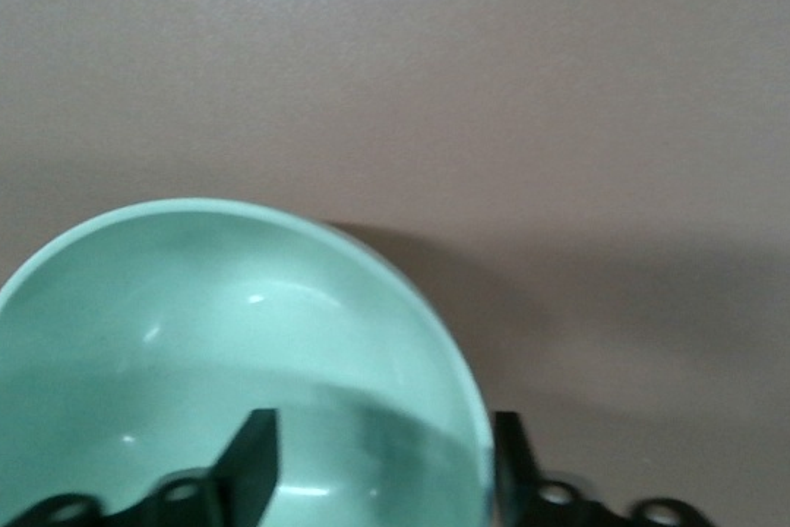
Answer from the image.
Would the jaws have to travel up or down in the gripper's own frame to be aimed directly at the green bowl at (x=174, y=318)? up
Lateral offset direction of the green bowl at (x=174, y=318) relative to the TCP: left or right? left
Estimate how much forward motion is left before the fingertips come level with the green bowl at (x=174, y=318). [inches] 0.7
